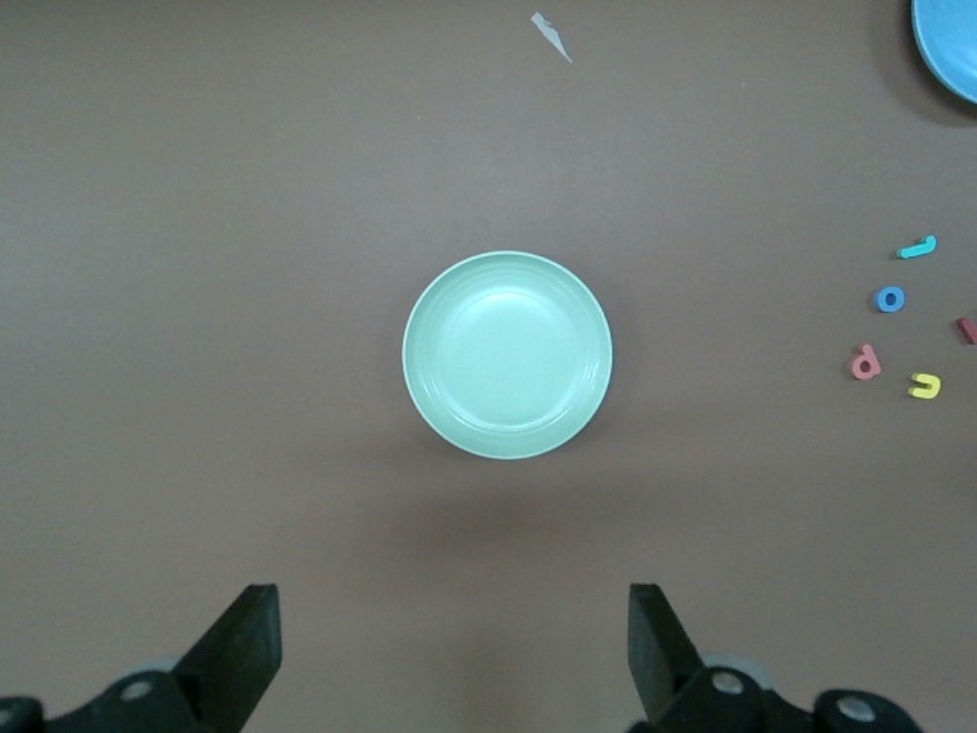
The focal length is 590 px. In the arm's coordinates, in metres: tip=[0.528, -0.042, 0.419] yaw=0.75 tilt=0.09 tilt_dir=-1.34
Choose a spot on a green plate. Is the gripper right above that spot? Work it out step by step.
Green plate: pixel (507, 336)
Where the gripper would land: (502, 364)
Gap right in the picture ~ 0.005 m
Gap up in the picture ~ 0.026 m
Picture right, in the arm's axes = (cos(yaw), sin(yaw)) = (cos(0.75), sin(0.75)) = (0.732, 0.682)
Picture up, in the arm's axes = (-sin(yaw), cos(yaw)) = (-0.682, 0.732)
Move = gap right * picture right + gap up * picture up = 0.005 * (0.732, 0.682) + 0.026 * (-0.682, 0.732) = (-0.014, 0.022) m
New position = tip + move = (0.528, -0.042) + (-0.014, 0.022) = (0.514, -0.020) m
Length of the move = sqrt((-0.014)**2 + 0.022**2) = 0.026 m
Lined up (within 0.02 m)? 0.026 >= 0.02, so no
